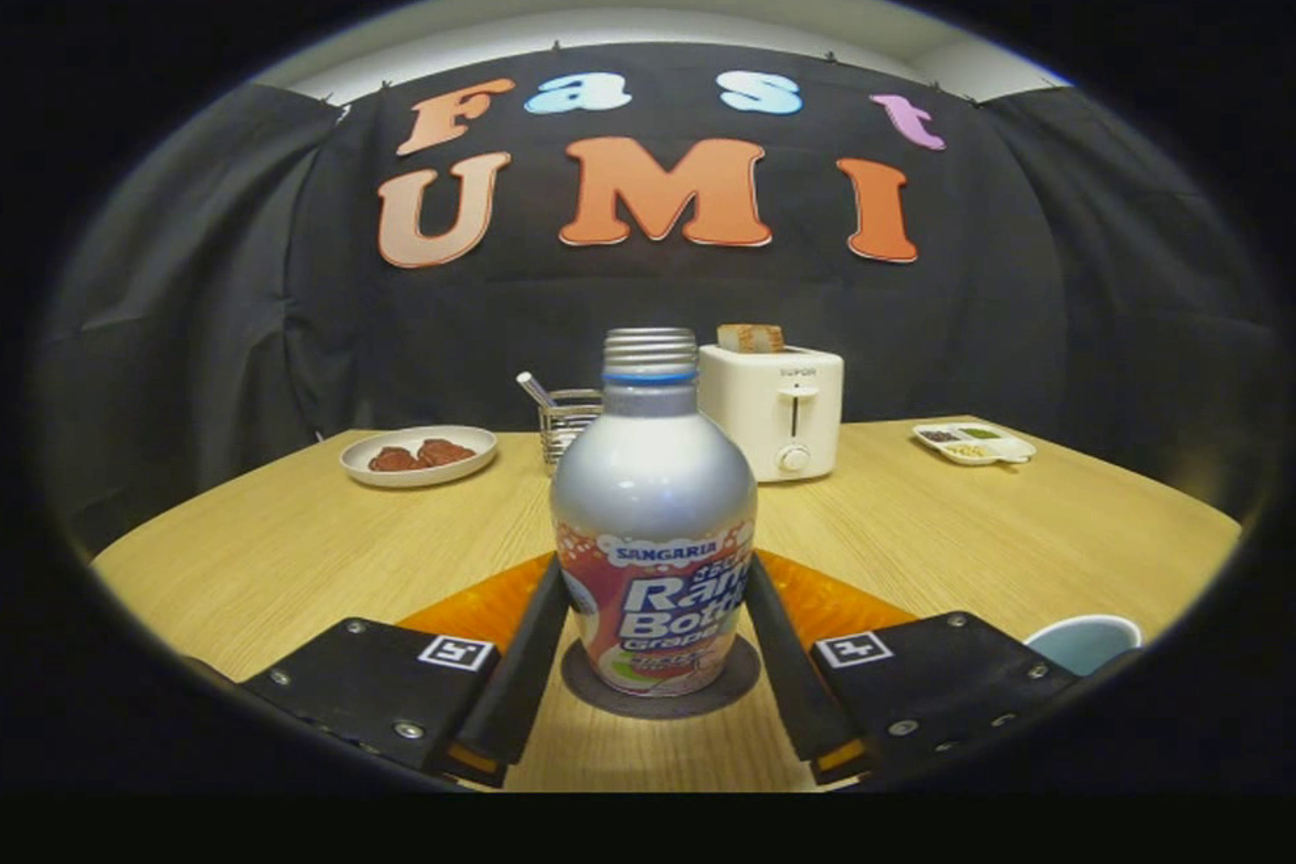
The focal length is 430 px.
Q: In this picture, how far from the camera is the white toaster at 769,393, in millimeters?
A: 376 millimeters
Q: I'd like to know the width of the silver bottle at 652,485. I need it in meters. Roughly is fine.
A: 0.06 meters
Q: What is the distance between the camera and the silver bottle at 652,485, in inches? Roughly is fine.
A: 4 inches
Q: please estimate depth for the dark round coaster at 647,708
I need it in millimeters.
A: 131 millimeters
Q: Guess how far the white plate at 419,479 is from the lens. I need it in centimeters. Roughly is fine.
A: 38 centimeters
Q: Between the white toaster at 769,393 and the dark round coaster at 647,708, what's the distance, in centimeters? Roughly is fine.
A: 31 centimeters
